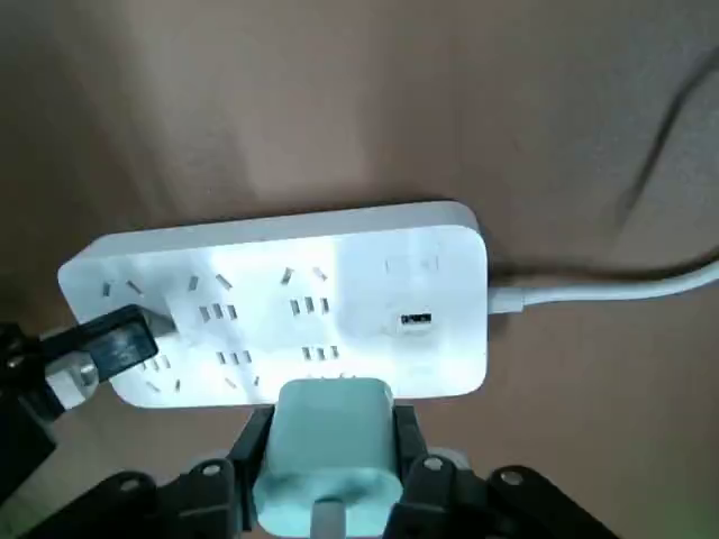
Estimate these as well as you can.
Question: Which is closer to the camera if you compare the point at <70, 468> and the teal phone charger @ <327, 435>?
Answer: the teal phone charger @ <327, 435>

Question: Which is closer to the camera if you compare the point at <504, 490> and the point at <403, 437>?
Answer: the point at <504, 490>

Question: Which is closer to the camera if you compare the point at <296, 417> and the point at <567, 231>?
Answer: the point at <296, 417>

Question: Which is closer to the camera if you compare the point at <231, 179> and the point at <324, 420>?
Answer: the point at <324, 420>

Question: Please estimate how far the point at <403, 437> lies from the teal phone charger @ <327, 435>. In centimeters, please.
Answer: 2.3 cm

